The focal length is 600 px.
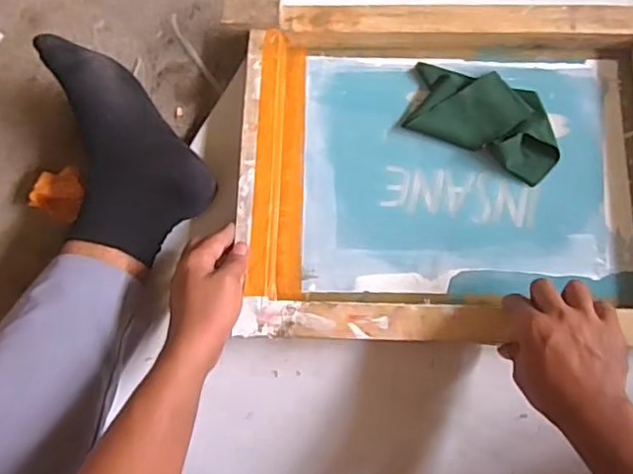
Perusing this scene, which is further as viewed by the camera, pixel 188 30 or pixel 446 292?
pixel 188 30

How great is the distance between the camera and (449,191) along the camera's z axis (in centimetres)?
64.6

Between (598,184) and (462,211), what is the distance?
0.150 meters

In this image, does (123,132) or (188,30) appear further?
(188,30)

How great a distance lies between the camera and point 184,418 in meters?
0.508

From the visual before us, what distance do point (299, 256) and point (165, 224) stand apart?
0.491 ft

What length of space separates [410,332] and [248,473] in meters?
0.220

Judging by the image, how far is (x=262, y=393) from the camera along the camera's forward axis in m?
0.646

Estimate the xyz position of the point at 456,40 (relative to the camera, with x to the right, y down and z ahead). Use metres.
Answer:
(0.156, -0.218, 0.651)

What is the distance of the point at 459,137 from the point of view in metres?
0.651

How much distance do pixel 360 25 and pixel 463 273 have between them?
297mm

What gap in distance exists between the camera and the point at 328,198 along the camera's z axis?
66.5 centimetres

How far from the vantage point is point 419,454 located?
62.0 cm

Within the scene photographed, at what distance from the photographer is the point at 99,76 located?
63.4 centimetres

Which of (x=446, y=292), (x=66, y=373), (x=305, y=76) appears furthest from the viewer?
(x=305, y=76)

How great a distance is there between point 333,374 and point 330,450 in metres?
0.076

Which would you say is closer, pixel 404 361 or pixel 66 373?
pixel 66 373

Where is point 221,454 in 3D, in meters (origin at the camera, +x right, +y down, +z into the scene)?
(-0.095, 0.222, 0.633)

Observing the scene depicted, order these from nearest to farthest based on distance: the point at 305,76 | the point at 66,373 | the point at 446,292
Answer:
the point at 66,373, the point at 446,292, the point at 305,76

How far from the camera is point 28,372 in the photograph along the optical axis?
551mm

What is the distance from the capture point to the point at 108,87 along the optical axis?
25.08 inches

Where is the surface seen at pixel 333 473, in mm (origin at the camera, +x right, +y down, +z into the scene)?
(19, 242, 628)

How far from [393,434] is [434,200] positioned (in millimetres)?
249
